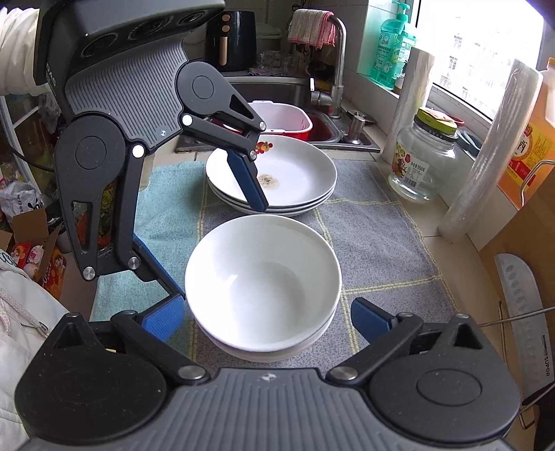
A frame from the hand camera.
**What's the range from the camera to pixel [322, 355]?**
22 cm or so.

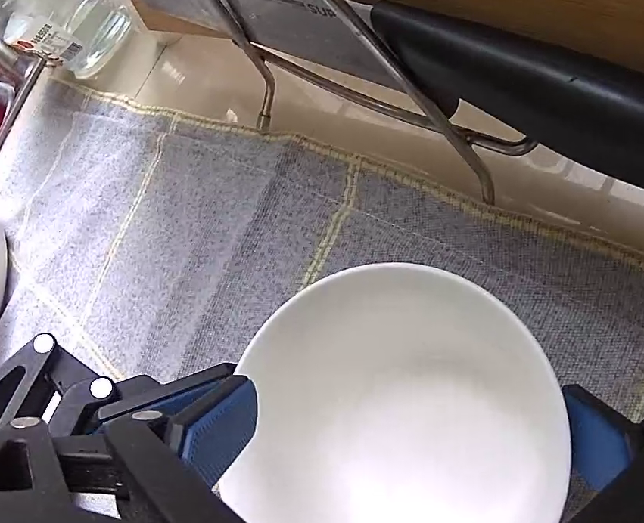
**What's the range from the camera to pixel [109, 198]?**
36 cm or so.

